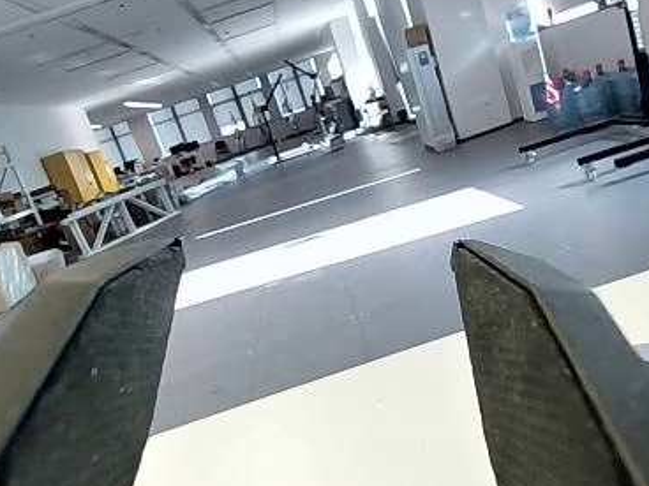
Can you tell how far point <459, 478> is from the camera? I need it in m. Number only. 0.34
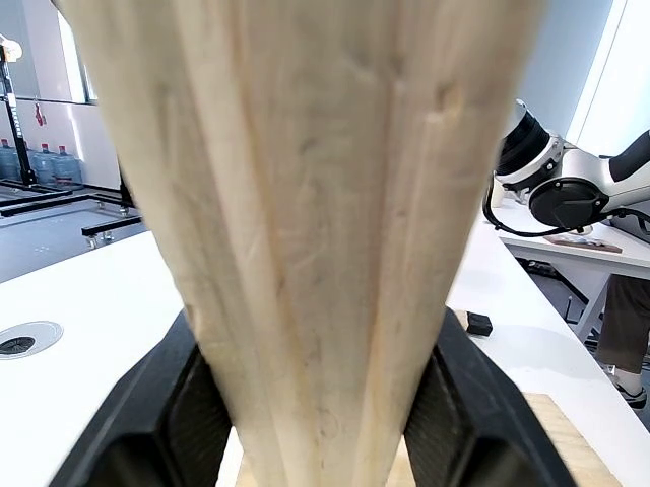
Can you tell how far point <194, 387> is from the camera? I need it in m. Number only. 0.06
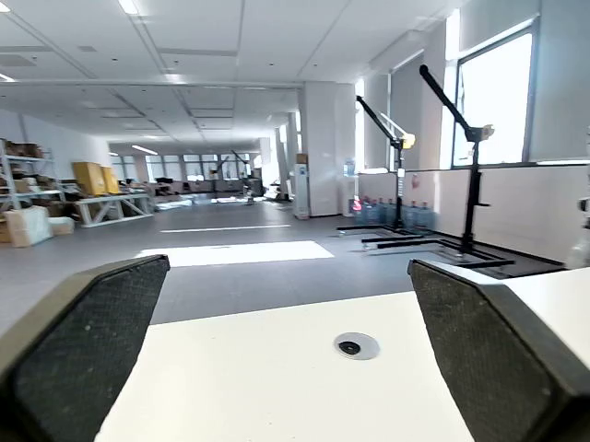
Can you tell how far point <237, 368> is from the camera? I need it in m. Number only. 0.33
